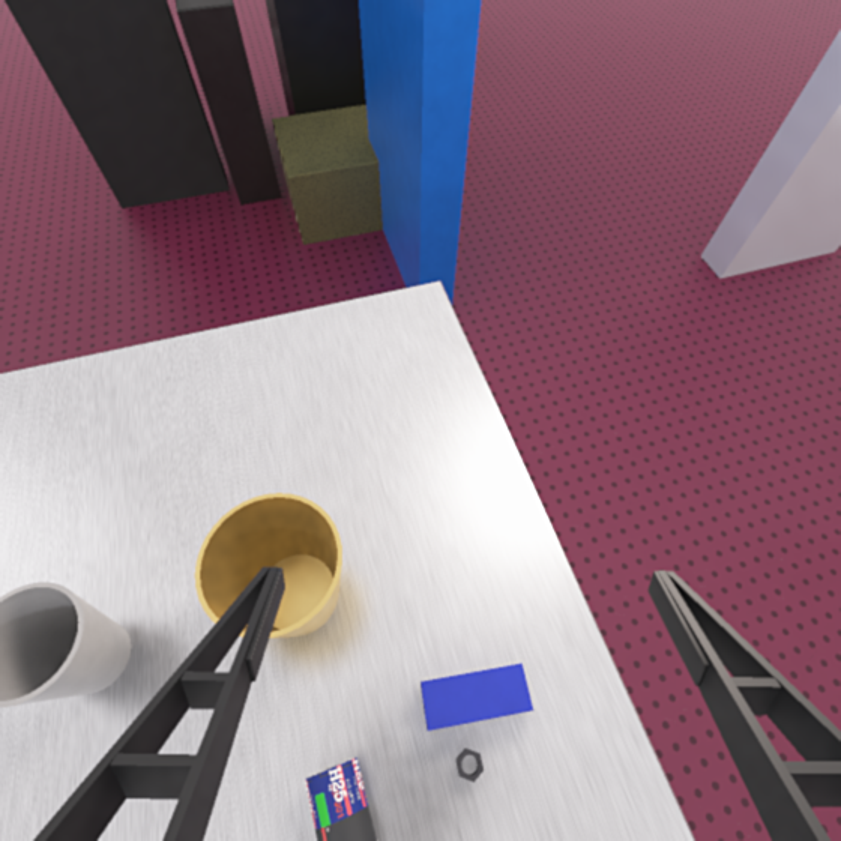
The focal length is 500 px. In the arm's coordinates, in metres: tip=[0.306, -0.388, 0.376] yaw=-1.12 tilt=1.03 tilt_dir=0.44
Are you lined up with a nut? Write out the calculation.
Nut: pixel (478, 769)
Where the gripper would land if it went straight down: (429, 678)
Offset right in the image: about 0.030 m
Offset up in the image: about -0.052 m
Image right, in the arm's axes = (cos(yaw), sin(yaw)) = (cos(-1.12), sin(-1.12)) = (0.436, -0.900)
Image up, in the arm's axes = (-sin(yaw), cos(yaw)) = (0.900, 0.436)
Move = offset right * image right + offset up * image up = 0.030 * (0.436, -0.900) + (-0.052) * (0.900, 0.436) = (-0.034, -0.050) m
New position = tip + move = (0.306, -0.388) + (-0.034, -0.050) = (0.272, -0.438) m
Distance to move = sqrt((-0.034)^2 + (-0.050)^2) = 0.060 m
Lined up (within 0.02 m)? 0.060 >= 0.02, so no
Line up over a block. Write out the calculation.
Block: pixel (475, 696)
Where the gripper would land if it went straight down: (429, 678)
Offset right in the image: about 0.029 m
Offset up in the image: about -0.012 m
Image right, in the arm's axes = (cos(yaw), sin(yaw)) = (cos(-1.12), sin(-1.12)) = (0.436, -0.900)
Image up, in the arm's axes = (-sin(yaw), cos(yaw)) = (0.900, 0.436)
Move = offset right * image right + offset up * image up = 0.029 * (0.436, -0.900) + (-0.012) * (0.900, 0.436) = (0.002, -0.031) m
New position = tip + move = (0.306, -0.388) + (0.002, -0.031) = (0.308, -0.419) m
Distance to move = sqrt(0.002^2 + (-0.031)^2) = 0.031 m
Lined up to begin with (within 0.02 m)? 0.031 >= 0.02, so no
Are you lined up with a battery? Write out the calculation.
Battery: pixel (340, 804)
Where the gripper would land if it went straight down: (429, 678)
Offset right in the image: about -0.054 m
Offset up in the image: about -0.067 m
Image right, in the arm's axes = (cos(yaw), sin(yaw)) = (cos(-1.12), sin(-1.12)) = (0.436, -0.900)
Image up, in the arm's axes = (-sin(yaw), cos(yaw)) = (0.900, 0.436)
Move = offset right * image right + offset up * image up = -0.054 * (0.436, -0.900) + (-0.067) * (0.900, 0.436) = (-0.084, 0.019) m
New position = tip + move = (0.306, -0.388) + (-0.084, 0.019) = (0.222, -0.369) m
Distance to move = sqrt((-0.084)^2 + 0.019^2) = 0.086 m
Lined up (within 0.02 m)? 0.086 >= 0.02, so no
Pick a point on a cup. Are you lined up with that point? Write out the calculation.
Cup: pixel (277, 542)
Where the gripper would land if it went straight down: (429, 678)
Offset right in the image: about -0.115 m
Offset up in the image: about 0.087 m
Image right, in the arm's axes = (cos(yaw), sin(yaw)) = (cos(-1.12), sin(-1.12)) = (0.436, -0.900)
Image up, in the arm's axes = (-sin(yaw), cos(yaw)) = (0.900, 0.436)
Move = offset right * image right + offset up * image up = -0.115 * (0.436, -0.900) + 0.087 * (0.900, 0.436) = (0.028, 0.141) m
New position = tip + move = (0.306, -0.388) + (0.028, 0.141) = (0.334, -0.247) m
Distance to move = sqrt(0.028^2 + 0.141^2) = 0.144 m
Lined up (within 0.02 m)? 0.144 >= 0.02, so no
